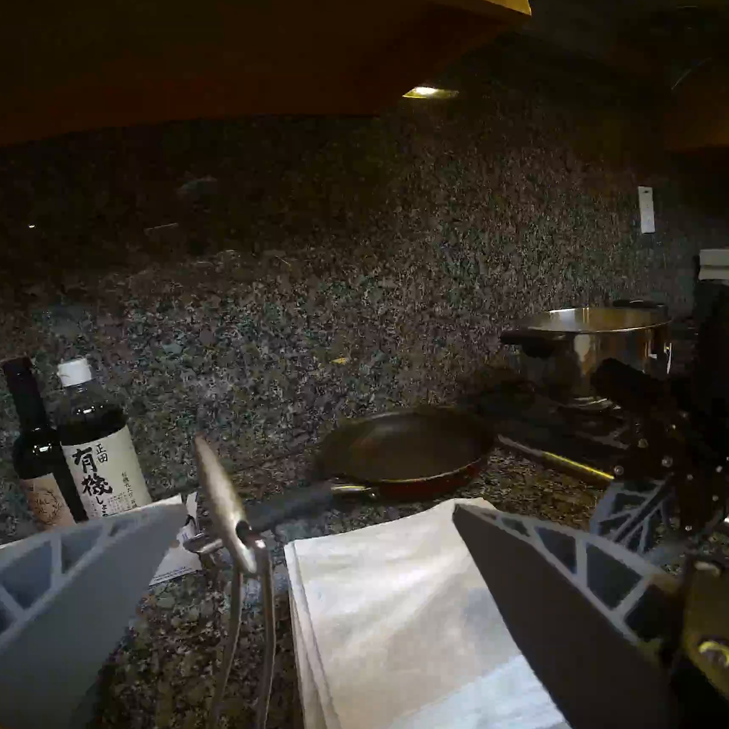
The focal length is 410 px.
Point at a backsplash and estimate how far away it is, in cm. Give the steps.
Pixel: (260, 282)
Edge pixels: (203, 122), (297, 448)
Apparent size = √((297 − 203)² + (448 − 122)²) = 339 px
Actual size ≈ 44.6 cm
Distance = focal length × actual size / apparent size = 410 × 44.6 / 339 = 53.9 cm
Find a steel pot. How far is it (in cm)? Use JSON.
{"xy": [565, 346], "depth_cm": 46.9}
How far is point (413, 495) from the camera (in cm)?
41.7
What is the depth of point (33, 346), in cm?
44.1
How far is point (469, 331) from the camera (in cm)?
69.5
